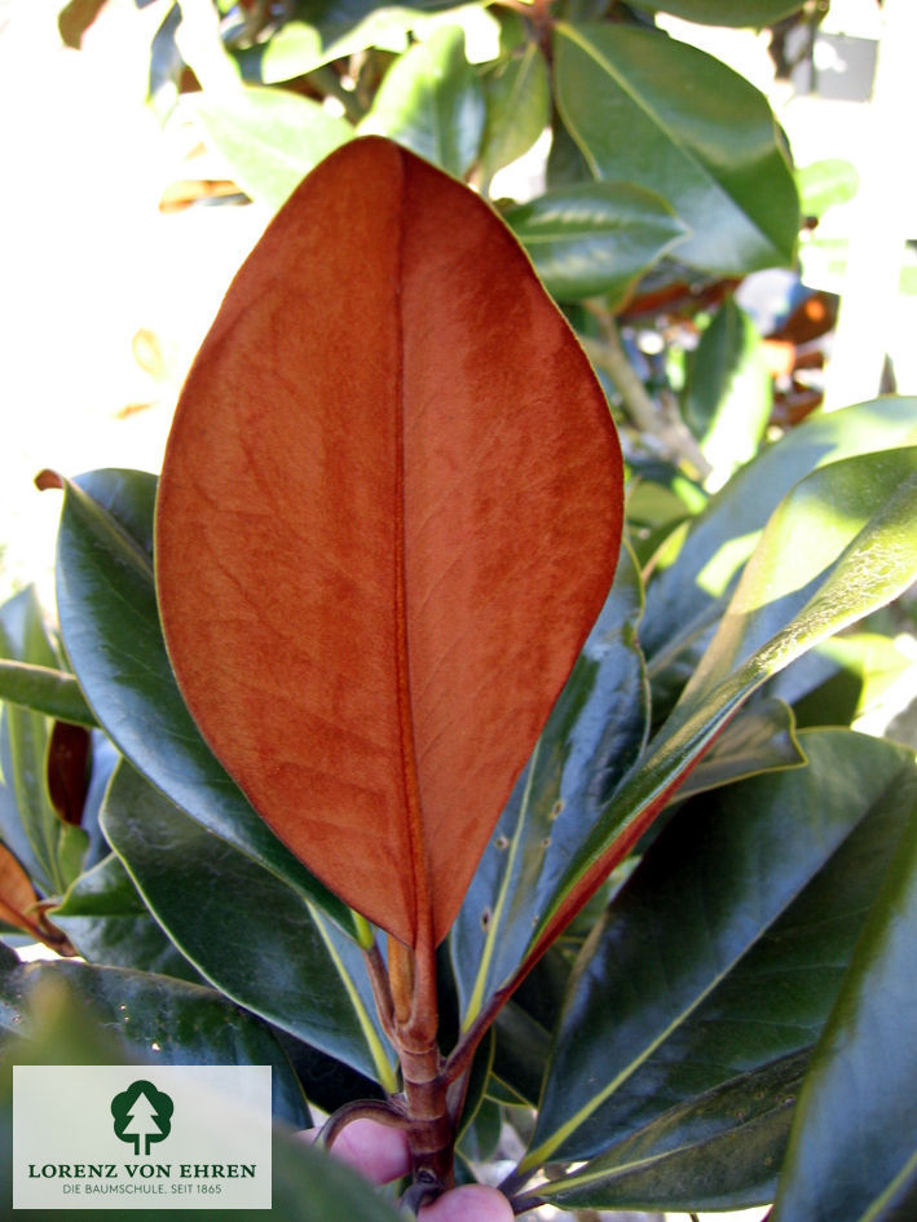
[request] I want to know how far point column 335, row 600 is from the camera. No need to be exact.
[reply] About 0.26 m.
[request] I want to know how far the rusty brown leaf underside is from the camera. No need to be exact.
[reply] About 0.25 m.
[request] I want to know how far point column 106, row 583 is from the camera. No need to be exact.
[reply] About 0.37 m.
[request] I want to know how far point column 467, row 727 is from the camera. No need to be exact.
[reply] About 0.28 m.
[request] I want to know how far point column 296, row 290 is from the camera. No need to be exact.
[reply] About 0.23 m.
[request] how far apart point column 296, row 290 and the rusty brown leaf underside near column 383, row 526
No need to be exact.
[reply] Looks like 0.05 m.
